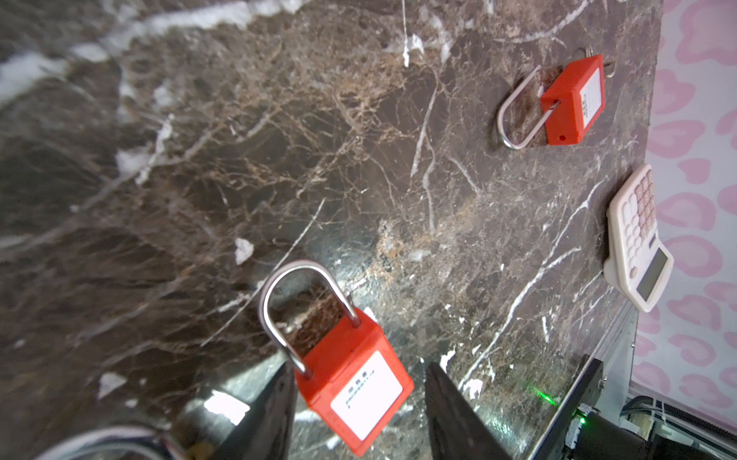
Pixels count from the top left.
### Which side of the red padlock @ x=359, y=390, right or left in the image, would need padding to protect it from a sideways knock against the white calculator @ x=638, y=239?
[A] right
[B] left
A

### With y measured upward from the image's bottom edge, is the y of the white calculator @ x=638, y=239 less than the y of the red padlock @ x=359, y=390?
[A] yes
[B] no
B

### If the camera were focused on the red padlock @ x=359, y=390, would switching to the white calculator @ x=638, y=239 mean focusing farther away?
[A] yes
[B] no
A

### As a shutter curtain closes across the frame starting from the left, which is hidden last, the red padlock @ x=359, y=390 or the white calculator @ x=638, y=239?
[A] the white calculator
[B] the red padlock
A

